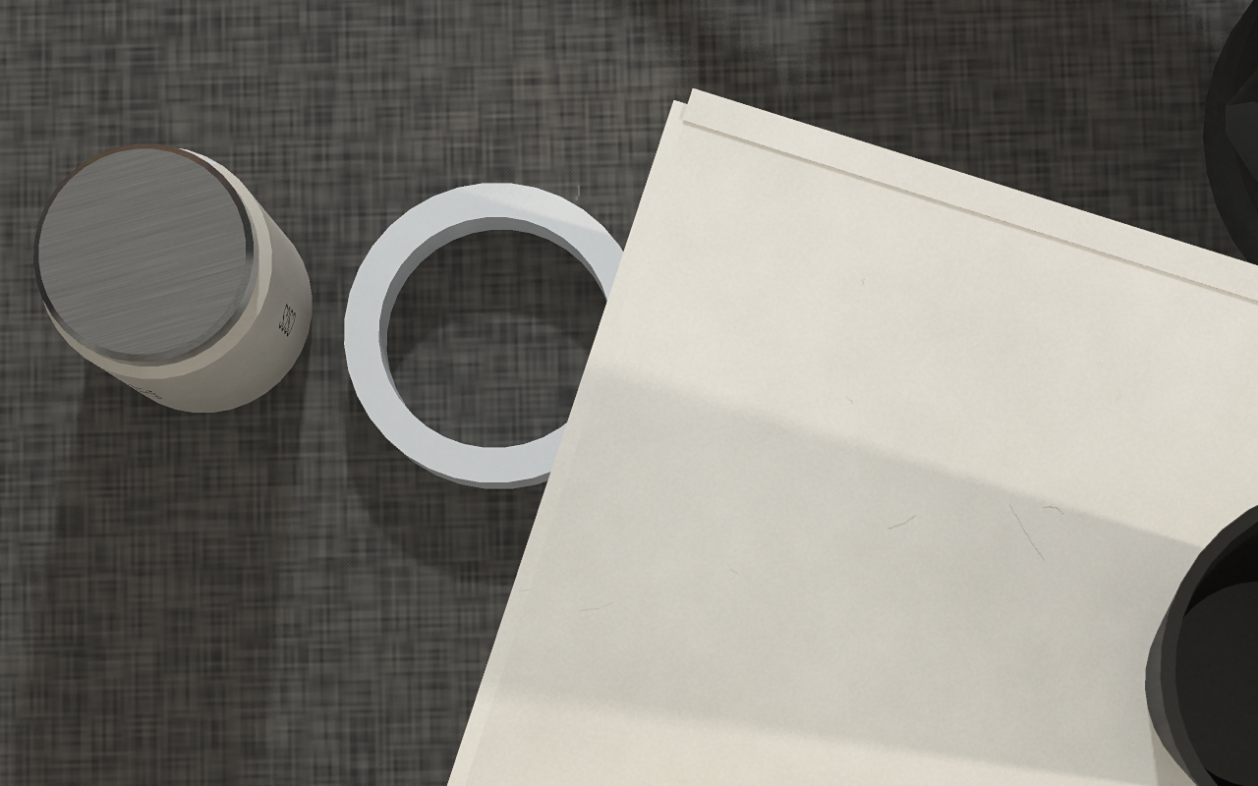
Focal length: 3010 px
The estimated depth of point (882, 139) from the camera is 100.9 cm.
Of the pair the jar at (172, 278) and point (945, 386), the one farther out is the jar at (172, 278).
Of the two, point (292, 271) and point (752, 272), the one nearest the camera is point (752, 272).
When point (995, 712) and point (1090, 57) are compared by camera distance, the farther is point (1090, 57).
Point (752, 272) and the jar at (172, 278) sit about 23.6 cm from each other.
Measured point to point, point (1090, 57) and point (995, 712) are 36.3 cm apart.
